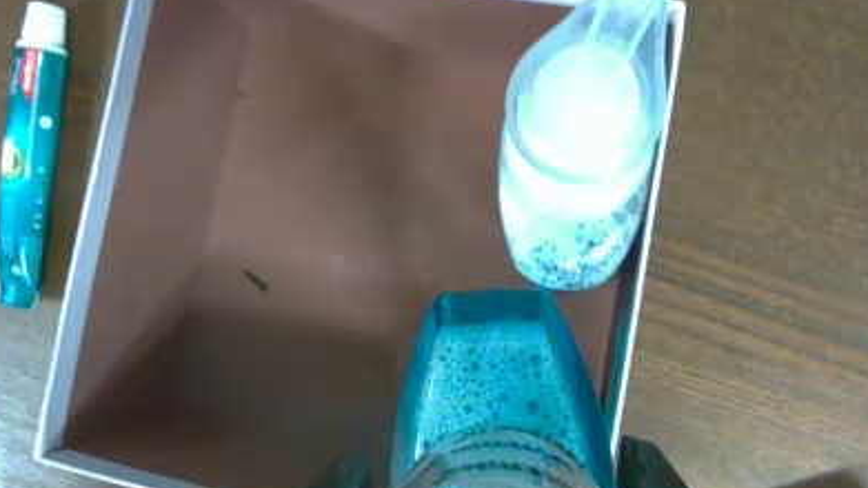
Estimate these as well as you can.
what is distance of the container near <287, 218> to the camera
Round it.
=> 13 inches
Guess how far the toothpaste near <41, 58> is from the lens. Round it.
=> 13 inches
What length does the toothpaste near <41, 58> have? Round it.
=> 6 inches
